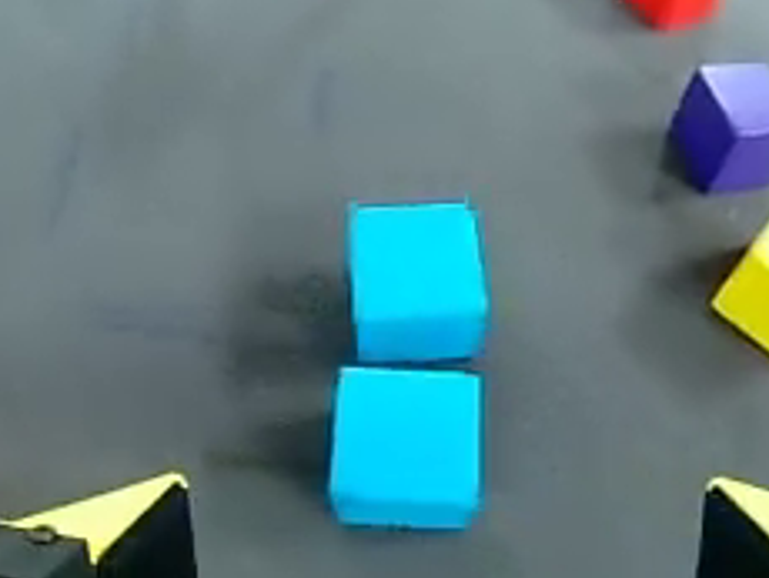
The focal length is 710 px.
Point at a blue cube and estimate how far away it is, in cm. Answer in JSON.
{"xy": [406, 425], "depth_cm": 14.7}
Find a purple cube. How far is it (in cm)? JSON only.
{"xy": [733, 125], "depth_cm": 20.1}
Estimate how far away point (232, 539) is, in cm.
15.6
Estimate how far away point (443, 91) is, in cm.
24.0
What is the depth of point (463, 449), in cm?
14.4
